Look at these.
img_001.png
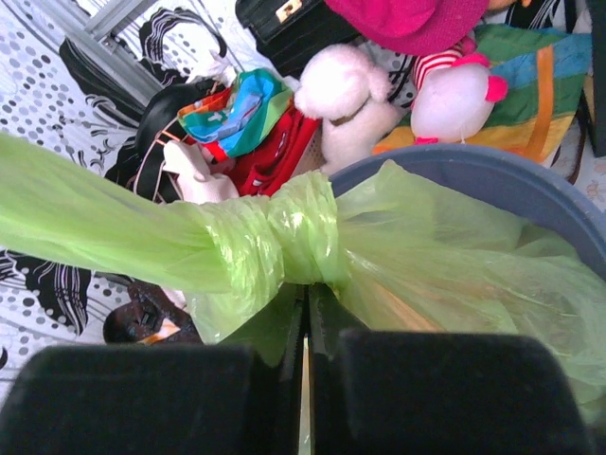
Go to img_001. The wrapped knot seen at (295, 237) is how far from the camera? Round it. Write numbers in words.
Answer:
Thirteen centimetres.
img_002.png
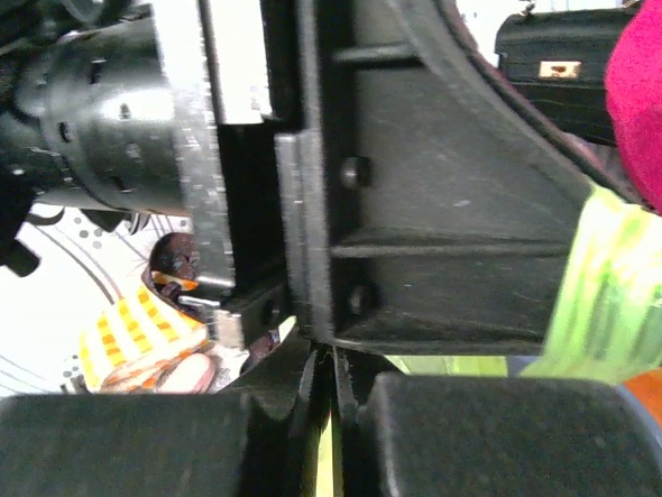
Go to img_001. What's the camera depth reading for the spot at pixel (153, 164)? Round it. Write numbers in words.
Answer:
Sixty-seven centimetres.
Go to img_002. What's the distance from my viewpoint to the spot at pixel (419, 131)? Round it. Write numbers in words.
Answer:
Eight centimetres.
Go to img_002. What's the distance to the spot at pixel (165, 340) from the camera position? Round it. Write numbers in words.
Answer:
Sixty-six centimetres.
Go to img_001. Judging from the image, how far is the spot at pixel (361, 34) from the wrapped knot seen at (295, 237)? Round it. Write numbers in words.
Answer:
Fifty-three centimetres.
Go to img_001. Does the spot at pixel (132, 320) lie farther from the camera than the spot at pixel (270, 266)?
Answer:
Yes.
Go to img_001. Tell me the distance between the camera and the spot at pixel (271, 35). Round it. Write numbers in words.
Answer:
Fifty-six centimetres.
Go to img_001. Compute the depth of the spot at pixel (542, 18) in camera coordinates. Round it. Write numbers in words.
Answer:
Fifty-one centimetres.
